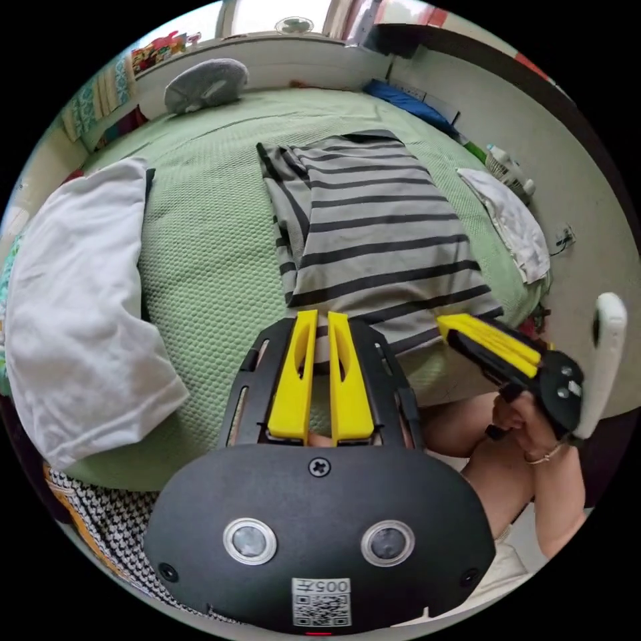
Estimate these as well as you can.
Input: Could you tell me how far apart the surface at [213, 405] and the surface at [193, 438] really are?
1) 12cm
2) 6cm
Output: 2)
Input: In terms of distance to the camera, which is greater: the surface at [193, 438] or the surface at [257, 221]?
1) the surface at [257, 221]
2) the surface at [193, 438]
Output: 1)
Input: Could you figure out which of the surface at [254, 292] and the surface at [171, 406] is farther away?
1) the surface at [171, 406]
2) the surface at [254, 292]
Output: 2)
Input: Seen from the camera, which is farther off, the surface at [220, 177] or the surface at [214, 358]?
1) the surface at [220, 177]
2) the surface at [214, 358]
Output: 1)
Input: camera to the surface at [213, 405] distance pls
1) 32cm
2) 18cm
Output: 2)
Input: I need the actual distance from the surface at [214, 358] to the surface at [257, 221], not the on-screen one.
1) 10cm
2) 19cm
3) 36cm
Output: 2)
